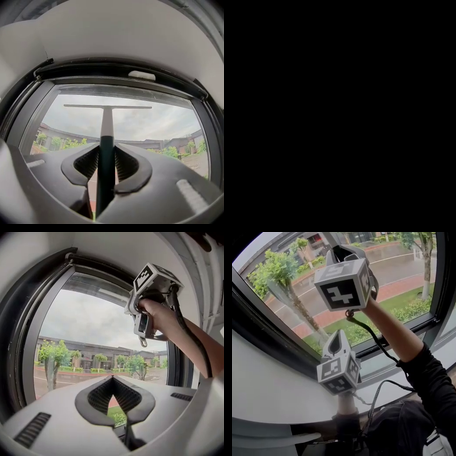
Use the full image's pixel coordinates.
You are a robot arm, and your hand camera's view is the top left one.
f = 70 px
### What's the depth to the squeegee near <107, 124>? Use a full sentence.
The z-distance from the camera to the squeegee near <107, 124> is 11.1cm.

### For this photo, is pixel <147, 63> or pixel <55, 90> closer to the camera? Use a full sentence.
Between pixel <147, 63> and pixel <55, 90>, the one closer to the camera is pixel <147, 63>.

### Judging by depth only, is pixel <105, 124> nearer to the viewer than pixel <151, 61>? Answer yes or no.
Yes.

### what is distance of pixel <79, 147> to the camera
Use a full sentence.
The z-distance from the camera to pixel <79, 147> is 7.4cm.

